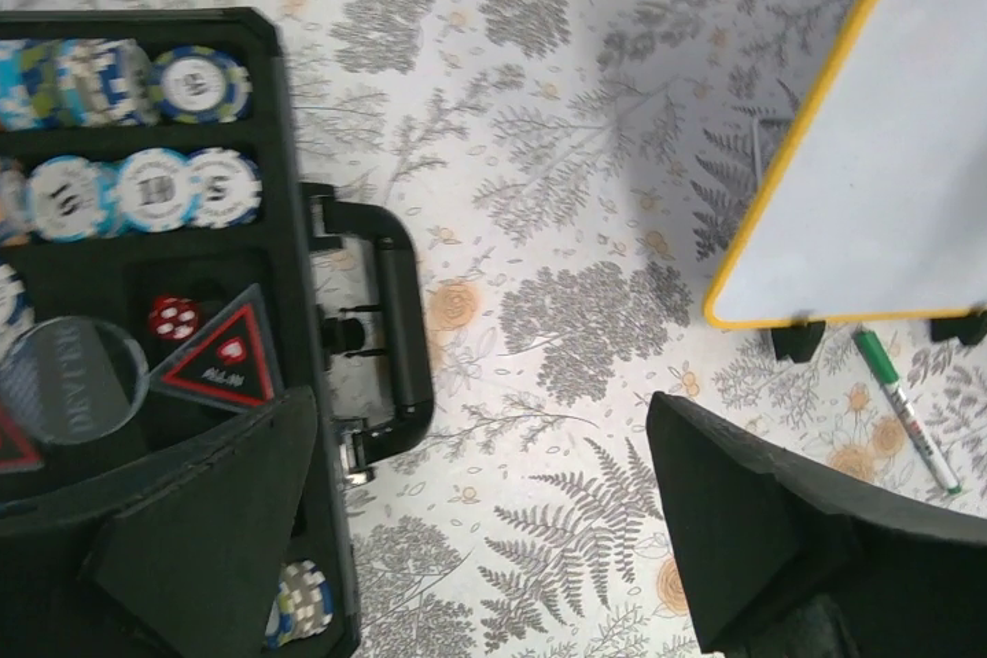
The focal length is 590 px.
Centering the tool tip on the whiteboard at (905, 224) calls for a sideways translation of 9.4 in right.
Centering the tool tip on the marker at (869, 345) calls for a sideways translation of 10.8 in right.
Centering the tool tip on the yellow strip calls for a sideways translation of 5.8 in right.
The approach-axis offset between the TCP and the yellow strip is 6.7 in.
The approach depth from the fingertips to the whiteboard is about 7.2 in.
